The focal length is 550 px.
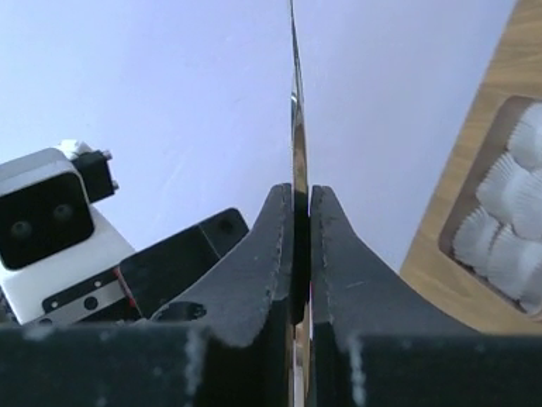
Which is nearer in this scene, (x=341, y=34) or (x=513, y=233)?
(x=513, y=233)

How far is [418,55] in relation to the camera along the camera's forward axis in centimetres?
75.5

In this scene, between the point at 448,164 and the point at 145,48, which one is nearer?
the point at 145,48

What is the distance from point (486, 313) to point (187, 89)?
44.4 centimetres

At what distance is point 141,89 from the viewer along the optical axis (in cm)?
69.1

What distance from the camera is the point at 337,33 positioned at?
729 millimetres

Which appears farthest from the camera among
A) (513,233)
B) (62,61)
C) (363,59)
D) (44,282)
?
(363,59)

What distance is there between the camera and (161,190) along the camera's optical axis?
71.3 cm

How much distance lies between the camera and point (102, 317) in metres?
0.258

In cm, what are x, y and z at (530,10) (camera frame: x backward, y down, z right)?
(-70.6, -25.7, 34.5)

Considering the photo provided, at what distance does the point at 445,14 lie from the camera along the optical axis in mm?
754

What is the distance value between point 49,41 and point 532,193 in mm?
565

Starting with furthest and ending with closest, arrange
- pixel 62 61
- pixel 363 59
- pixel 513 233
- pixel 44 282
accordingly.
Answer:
pixel 363 59
pixel 62 61
pixel 513 233
pixel 44 282

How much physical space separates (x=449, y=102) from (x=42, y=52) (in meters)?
0.538

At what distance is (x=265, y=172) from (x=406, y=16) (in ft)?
0.953

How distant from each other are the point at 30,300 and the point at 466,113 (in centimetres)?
68.1

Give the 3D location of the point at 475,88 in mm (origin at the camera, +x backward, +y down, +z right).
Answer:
(-778, -167, 296)

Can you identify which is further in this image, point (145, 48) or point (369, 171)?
point (369, 171)

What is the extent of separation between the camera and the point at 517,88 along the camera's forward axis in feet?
2.212

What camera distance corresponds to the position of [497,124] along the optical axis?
57.1cm

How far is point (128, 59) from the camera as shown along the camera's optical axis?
0.683 meters

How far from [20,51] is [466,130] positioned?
581 millimetres

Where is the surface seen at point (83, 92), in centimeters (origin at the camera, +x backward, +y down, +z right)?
(-67.8, -13.5, -22.6)
